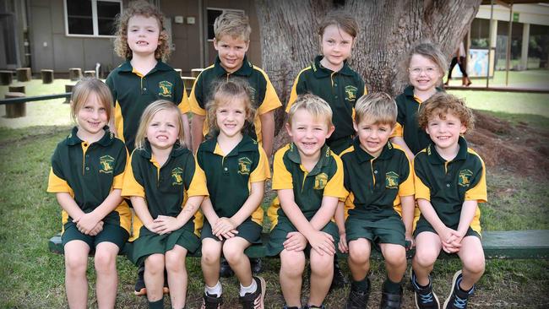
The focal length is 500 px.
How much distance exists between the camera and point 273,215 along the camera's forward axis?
300 cm

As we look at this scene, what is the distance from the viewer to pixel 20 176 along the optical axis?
5.68 m

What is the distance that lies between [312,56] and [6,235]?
10.2 ft

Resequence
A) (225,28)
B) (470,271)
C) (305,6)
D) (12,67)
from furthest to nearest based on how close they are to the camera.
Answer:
(12,67) → (305,6) → (225,28) → (470,271)

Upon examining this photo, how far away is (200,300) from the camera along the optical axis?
10.1 ft

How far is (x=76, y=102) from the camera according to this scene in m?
2.87

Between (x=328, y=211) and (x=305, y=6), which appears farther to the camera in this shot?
(x=305, y=6)

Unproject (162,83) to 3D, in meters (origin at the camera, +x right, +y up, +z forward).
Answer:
(-0.74, 0.47, 3.29)

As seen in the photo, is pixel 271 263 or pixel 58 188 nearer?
pixel 58 188

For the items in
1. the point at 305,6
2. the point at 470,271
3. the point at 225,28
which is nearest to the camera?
the point at 470,271

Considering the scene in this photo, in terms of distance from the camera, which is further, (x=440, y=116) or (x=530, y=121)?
(x=530, y=121)

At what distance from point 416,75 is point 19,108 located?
858cm

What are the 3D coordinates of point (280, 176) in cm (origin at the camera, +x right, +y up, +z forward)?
(4, -13, 286)

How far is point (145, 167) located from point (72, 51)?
15.8m

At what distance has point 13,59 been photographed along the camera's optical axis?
16453 mm

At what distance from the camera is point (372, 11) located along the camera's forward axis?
15.1ft

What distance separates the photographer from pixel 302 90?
3.39 metres

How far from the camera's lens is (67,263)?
8.52 feet

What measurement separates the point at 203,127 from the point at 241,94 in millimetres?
631

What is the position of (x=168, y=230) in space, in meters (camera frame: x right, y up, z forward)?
(-0.58, -0.42, 2.73)

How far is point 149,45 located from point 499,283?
277cm

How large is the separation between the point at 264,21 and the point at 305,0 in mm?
499

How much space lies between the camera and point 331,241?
2717mm
